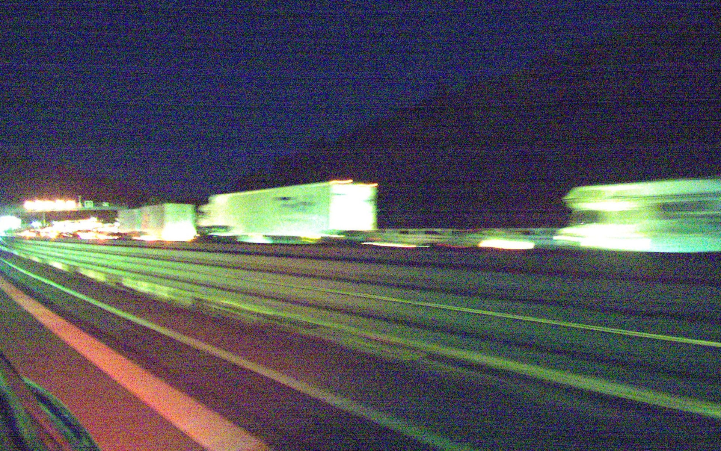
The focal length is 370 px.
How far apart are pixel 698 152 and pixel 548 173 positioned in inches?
821

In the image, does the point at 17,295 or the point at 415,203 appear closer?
the point at 17,295

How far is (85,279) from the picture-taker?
10.5 m

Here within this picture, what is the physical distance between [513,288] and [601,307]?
54cm

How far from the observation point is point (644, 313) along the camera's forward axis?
85.1 inches

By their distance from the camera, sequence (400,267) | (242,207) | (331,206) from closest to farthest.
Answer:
(400,267) < (331,206) < (242,207)

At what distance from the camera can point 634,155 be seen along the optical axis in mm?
60042

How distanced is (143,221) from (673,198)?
43.1 meters

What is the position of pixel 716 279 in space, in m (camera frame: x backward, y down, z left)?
(-1.99, 0.29, -1.92)

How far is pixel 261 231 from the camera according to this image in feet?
80.8

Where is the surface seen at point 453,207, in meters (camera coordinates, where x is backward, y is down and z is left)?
(-63.96, -2.73, -16.79)

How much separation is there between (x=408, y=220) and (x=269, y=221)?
4408 centimetres

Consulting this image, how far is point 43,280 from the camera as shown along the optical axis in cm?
1118

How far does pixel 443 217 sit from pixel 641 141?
32910mm

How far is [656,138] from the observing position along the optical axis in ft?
192

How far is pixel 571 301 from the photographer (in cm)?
244

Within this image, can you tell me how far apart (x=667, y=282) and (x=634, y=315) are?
25cm

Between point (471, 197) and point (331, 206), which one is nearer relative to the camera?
point (331, 206)

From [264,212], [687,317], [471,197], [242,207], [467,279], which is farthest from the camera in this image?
[471,197]

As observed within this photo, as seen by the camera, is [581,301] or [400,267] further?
[400,267]

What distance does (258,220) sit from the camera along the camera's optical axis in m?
25.0

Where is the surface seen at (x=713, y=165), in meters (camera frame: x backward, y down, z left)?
(-52.19, -8.00, -49.98)

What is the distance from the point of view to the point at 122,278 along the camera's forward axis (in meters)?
10.7
